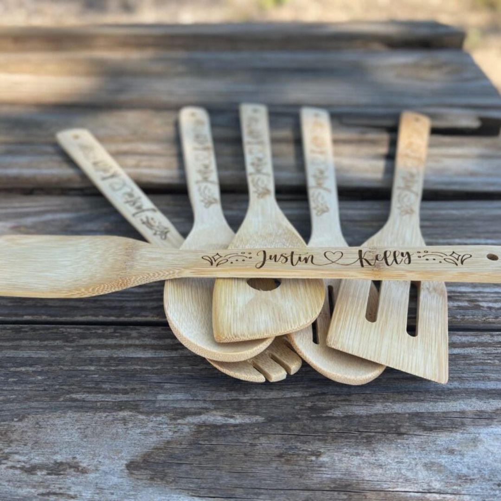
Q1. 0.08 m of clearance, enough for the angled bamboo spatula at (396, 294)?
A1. yep

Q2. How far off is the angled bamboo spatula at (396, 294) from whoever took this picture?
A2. about 517 mm

